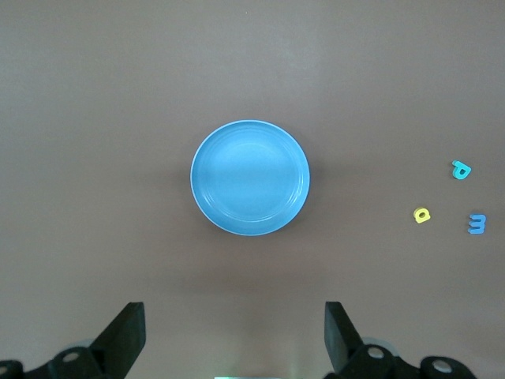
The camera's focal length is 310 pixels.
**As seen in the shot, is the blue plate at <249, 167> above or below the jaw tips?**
above

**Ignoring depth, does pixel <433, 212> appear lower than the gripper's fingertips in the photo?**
no

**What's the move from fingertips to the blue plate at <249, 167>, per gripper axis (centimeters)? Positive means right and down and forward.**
0.1, -7.3, 36.3

